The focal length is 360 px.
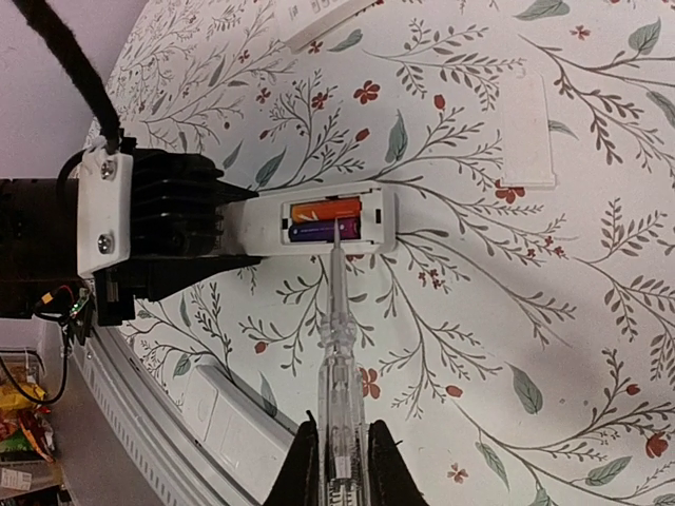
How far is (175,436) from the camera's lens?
0.881 ft

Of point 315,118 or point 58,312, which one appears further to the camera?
point 58,312

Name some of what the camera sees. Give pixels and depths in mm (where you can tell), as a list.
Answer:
- purple battery (327, 231)
- white battery cover (527, 131): 153 mm

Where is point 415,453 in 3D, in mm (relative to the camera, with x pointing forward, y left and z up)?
(163, -39, -104)

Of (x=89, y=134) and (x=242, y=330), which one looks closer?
(x=242, y=330)

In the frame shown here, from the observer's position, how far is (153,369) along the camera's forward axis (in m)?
0.294

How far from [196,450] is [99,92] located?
27.7cm

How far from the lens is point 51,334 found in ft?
1.686

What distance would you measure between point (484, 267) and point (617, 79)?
0.121 m

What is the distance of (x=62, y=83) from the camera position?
462mm

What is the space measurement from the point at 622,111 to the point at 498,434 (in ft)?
0.546

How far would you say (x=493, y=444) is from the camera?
144 mm

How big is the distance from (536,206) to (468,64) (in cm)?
8.7

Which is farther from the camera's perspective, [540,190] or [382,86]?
[382,86]

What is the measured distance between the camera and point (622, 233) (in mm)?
125

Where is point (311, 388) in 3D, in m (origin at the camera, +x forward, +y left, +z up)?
(0.200, 0.016, -0.080)

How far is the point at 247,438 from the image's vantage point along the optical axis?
0.200 m

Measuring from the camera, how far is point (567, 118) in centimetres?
14.2
